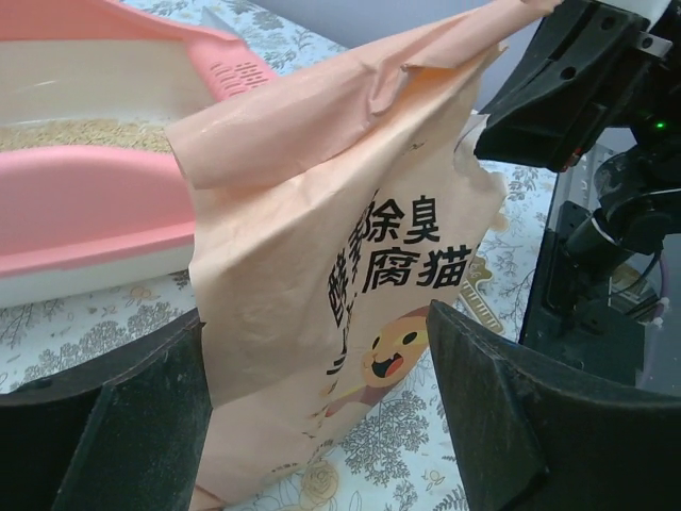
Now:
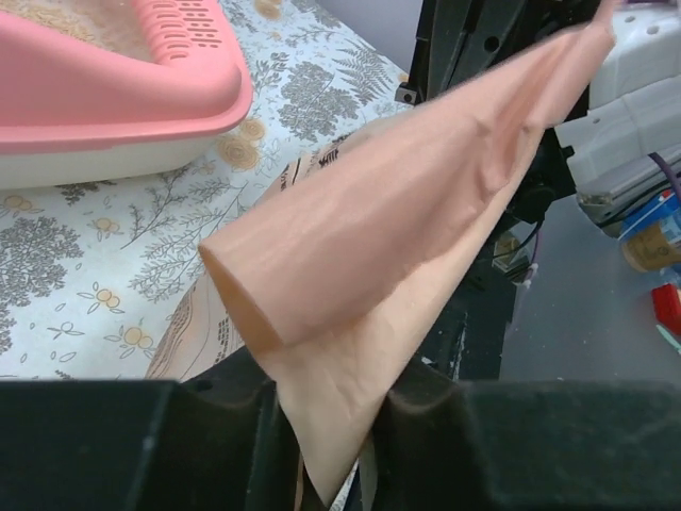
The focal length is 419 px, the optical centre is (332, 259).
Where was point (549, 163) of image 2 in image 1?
[661, 187]
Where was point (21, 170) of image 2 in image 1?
[141, 265]
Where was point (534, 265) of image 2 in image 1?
[664, 299]
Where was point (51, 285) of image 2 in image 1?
hidden
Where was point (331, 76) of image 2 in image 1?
hidden
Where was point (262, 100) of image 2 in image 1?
hidden
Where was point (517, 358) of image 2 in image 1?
hidden
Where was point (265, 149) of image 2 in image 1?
hidden
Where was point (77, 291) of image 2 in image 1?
hidden
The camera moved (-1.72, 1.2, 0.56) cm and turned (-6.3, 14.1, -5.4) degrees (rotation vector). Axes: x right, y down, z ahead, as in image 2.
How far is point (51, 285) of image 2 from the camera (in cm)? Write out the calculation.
Match in image 1: hidden, so can't triangulate
Depth ≈ 28.5 cm
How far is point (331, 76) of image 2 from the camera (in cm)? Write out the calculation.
Match in image 1: hidden, so can't triangulate
Depth ≈ 57.0 cm
